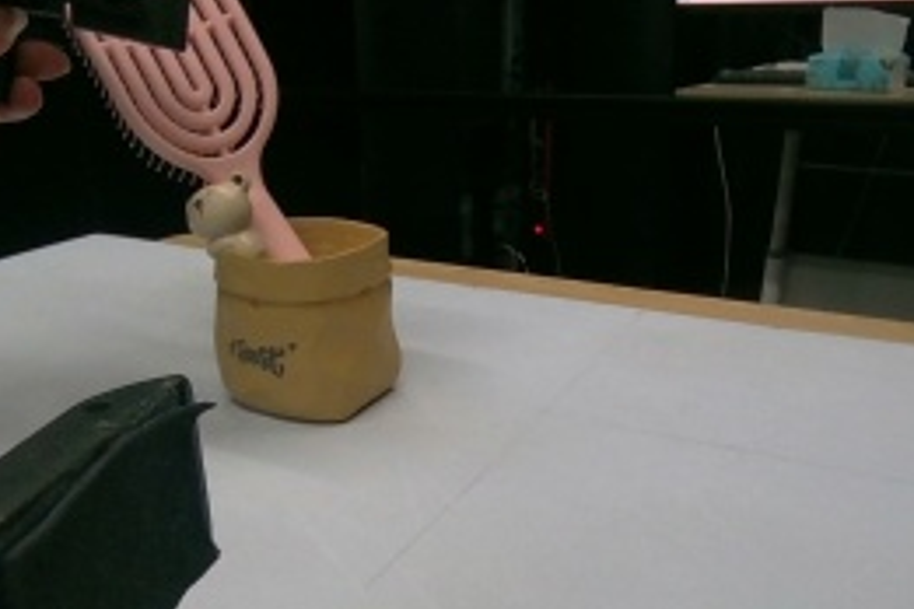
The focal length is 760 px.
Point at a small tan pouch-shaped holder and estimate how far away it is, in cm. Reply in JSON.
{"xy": [306, 334], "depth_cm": 32.2}
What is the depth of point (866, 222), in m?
1.57
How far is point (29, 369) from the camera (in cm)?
40.7
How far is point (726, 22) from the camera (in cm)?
158.8
